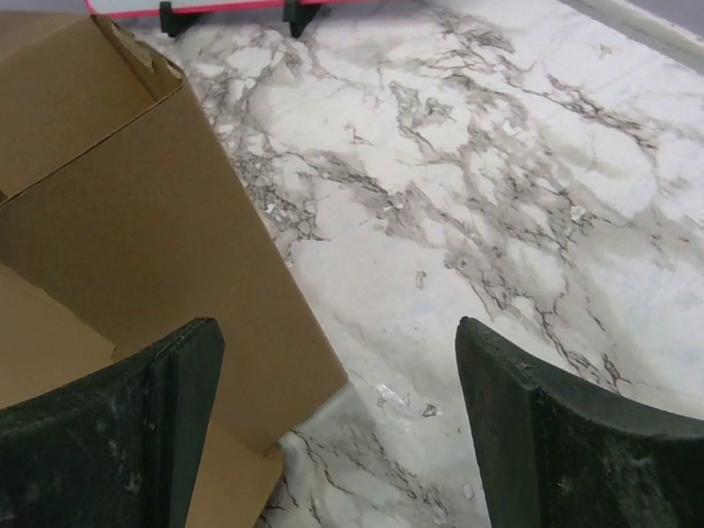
1. Please report the distance between the lens and point (x=688, y=101). Report lengths in inches.
It's about 12.5 inches away.
2. Is point (x=553, y=48) at less than 6.8 inches from the camera?
no
3. What's the depth of point (x=641, y=31) in this frame? Report lengths in inches.
Roughly 14.5 inches from the viewpoint.
4. Is point (x=635, y=396) less than 4.3 inches away from where the picture was taken?
no
5. Is it point (x=275, y=252) or point (x=664, y=62) that's farther from the camera?
Point (x=664, y=62) lies farther out.
6. Could you estimate how far point (x=88, y=343) is from the camera? Report lengths in inches.
About 12.5 inches.
7. Q: distance between point (x=688, y=101) and point (x=664, y=62)? Report lengths in inches.
Best guess: 1.8 inches.
